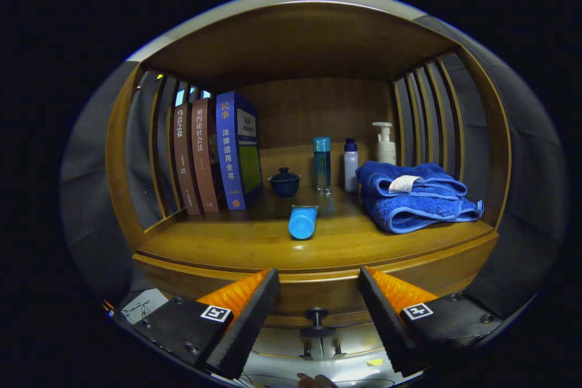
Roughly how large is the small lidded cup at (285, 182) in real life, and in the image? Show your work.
Actual size ≈ 6.7 cm
Endpoints: (273, 193), (296, 174)
Size in the image = √((296 − 273)² + (193 − 174)²) = 30 px
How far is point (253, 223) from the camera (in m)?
0.257
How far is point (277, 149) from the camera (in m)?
0.452
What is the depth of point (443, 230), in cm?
18.5
